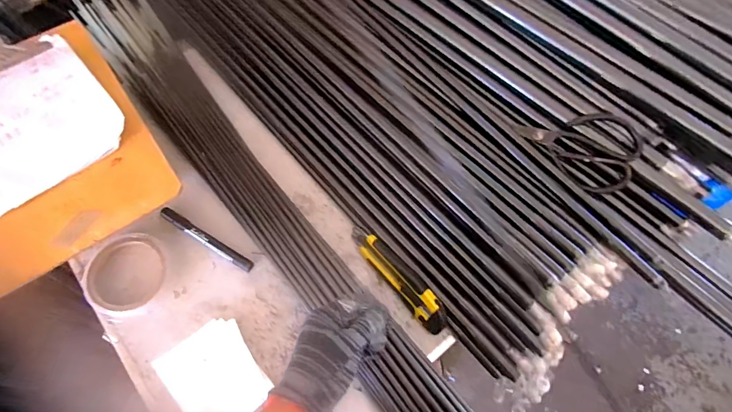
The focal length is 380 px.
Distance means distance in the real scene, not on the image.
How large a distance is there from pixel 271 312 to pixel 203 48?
420mm

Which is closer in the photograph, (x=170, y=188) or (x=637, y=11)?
(x=170, y=188)

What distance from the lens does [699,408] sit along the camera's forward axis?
1.162 meters

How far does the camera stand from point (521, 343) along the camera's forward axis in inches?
17.19

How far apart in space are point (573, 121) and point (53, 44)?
25.71 inches

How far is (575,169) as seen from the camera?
1.689 ft

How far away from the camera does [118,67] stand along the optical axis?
0.551 metres

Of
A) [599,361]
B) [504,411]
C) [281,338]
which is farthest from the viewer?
[599,361]

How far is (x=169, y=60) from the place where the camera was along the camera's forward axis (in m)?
0.584

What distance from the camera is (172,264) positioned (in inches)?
18.70

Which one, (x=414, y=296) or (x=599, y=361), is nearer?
(x=414, y=296)

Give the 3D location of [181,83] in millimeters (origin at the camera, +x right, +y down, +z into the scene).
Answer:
(-272, -181, 567)

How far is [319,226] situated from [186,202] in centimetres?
17.5

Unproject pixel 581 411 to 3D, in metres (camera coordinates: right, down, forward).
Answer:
(0.698, 0.665, 1.240)

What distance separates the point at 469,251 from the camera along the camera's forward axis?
485 millimetres

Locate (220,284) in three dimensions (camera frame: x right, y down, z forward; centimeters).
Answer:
(-18.0, 9.8, 47.6)

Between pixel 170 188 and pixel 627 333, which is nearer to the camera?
pixel 170 188

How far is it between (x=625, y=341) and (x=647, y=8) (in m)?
1.125

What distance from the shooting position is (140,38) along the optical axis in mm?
592

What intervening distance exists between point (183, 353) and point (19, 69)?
376 millimetres

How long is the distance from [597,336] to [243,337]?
1.292 meters

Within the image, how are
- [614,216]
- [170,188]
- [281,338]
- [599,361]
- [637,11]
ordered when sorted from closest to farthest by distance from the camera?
[170,188]
[281,338]
[614,216]
[637,11]
[599,361]

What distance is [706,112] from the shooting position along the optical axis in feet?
1.658
